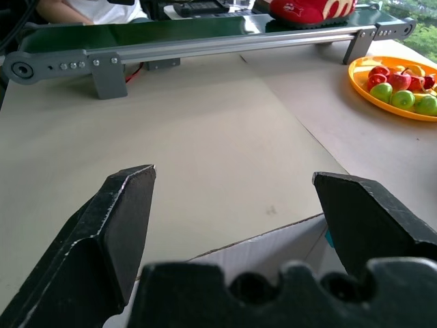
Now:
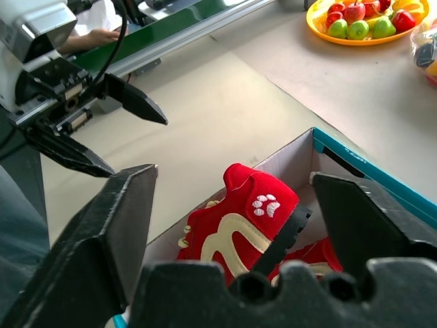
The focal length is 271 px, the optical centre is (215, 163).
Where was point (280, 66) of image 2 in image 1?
[313, 111]
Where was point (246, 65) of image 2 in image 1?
[275, 98]
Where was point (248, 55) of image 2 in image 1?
[279, 88]
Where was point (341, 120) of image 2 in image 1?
hidden
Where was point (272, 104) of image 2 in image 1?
[300, 149]
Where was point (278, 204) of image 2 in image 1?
hidden
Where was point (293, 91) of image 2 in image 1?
[326, 141]
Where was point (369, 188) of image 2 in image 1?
on the gripper
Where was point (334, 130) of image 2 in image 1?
hidden
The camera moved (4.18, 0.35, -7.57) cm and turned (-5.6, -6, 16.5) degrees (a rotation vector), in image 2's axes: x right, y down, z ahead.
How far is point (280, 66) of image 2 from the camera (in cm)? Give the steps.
In image 1: (313, 111)
Lens distortion: small
With the camera's turn undone = (313, 111) rotated by (5.6, 6, -16.5) degrees = (325, 48)
Parallax in x = 325 - 280 = 45 px
Pixels from centre = 325 - 215 = 110 px
Depth = (focal length · move right - pixels from centre · move ahead) / parallax = (271 · 4.18 - 110 · (-7.57)) / 45 = (1132.78 - (-832.7)) / 45 = 1965.48 / 45 = 43.7 cm
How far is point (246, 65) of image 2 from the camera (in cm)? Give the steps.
In image 1: (275, 98)
Lens distortion: small
With the camera's turn undone = (275, 98) rotated by (5.6, 6, -16.5) degrees = (281, 48)
Parallax in x = 281 - 246 = 35 px
Pixels from centre = 281 - 215 = 66 px
Depth = (focal length · move right - pixels from centre · move ahead) / parallax = (271 · 4.18 - 66 · (-7.57)) / 35 = (1132.78 - (-499.62)) / 35 = 1632.4 / 35 = 46.6 cm
